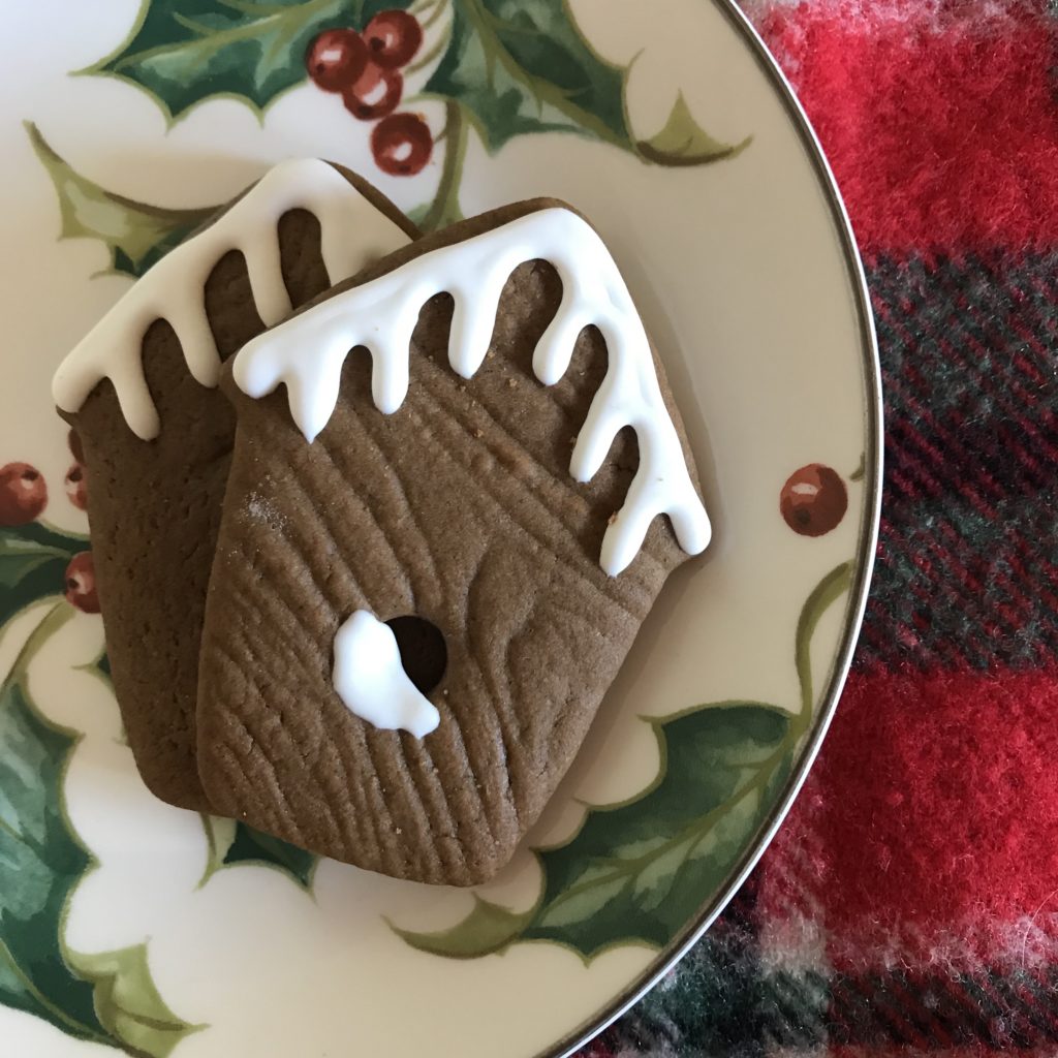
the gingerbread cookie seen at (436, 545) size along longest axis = 9.0 cm
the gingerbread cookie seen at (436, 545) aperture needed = 5.7 cm
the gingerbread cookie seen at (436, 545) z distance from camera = 21.0 cm
